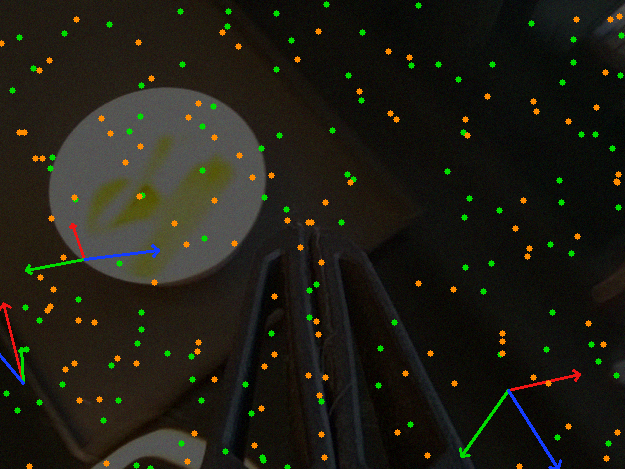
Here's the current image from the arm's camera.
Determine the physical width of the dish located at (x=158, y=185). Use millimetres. 130
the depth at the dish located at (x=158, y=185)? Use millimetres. 455
